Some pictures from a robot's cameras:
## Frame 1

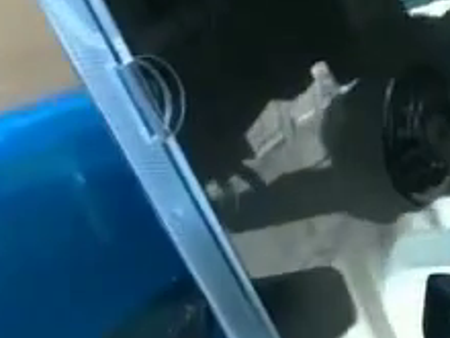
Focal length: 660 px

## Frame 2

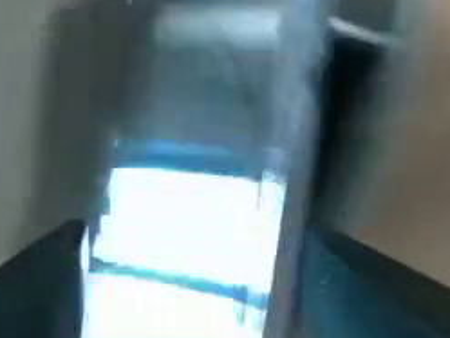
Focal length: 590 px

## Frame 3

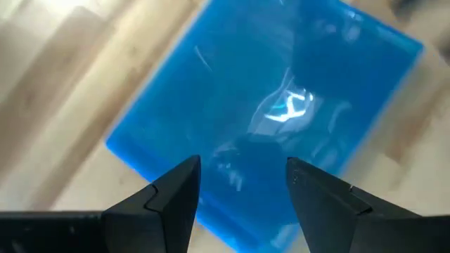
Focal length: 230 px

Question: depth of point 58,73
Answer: 7.0 inches

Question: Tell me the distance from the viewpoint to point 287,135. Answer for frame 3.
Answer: 6.1 inches

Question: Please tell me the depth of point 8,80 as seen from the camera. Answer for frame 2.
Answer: 8.2 inches

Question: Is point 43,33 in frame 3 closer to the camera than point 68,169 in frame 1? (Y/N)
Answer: N

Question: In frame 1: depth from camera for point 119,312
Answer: 4.9 inches

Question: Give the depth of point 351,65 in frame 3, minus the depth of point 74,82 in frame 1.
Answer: 1.5 inches

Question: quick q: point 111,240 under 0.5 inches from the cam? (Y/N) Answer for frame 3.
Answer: N

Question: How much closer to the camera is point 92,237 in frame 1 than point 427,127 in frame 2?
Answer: 2.5 inches

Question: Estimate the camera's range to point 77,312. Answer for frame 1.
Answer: 4.8 inches

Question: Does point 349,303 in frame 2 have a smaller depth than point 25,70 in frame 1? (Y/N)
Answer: Y

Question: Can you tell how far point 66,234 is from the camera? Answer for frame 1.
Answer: 4.6 inches

